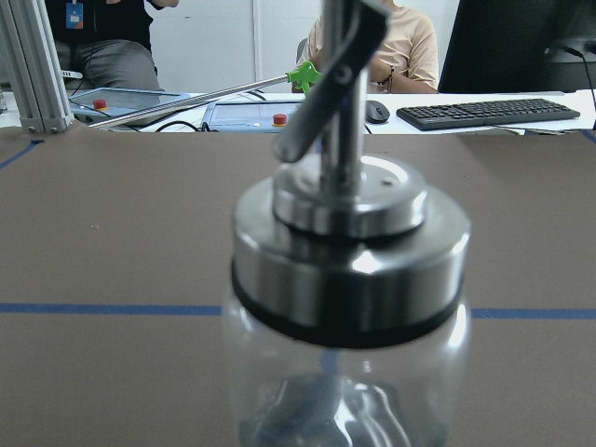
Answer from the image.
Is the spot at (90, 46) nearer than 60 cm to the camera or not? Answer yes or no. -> No
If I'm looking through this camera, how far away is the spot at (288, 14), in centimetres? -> 231.2
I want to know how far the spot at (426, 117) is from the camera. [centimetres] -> 102.6
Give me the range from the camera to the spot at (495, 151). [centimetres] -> 60.4
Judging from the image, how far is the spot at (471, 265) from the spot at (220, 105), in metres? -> 0.848
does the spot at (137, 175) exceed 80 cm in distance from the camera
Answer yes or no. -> No
